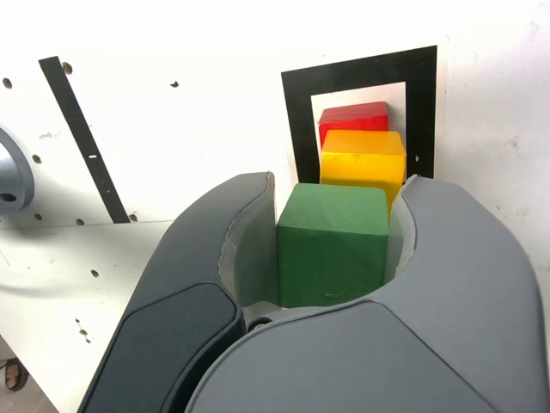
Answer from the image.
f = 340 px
- depth of the red cube at (354, 116): 198 millimetres.
- depth of the yellow cube at (362, 161): 161 millimetres.
- true distance the red cube at (354, 116) to the yellow cube at (362, 161): 49 millimetres.
- viewer distance to the green cube at (331, 243): 118 millimetres.
- deeper object, the spot at (81, 354) vs the spot at (41, 140): The spot at (81, 354).
- lens-to-spot at (312, 299) distance: 127 millimetres.
- real distance the green cube at (331, 243) to the spot at (292, 363): 67 millimetres.
- the spot at (203, 354) range from camera: 61 millimetres.
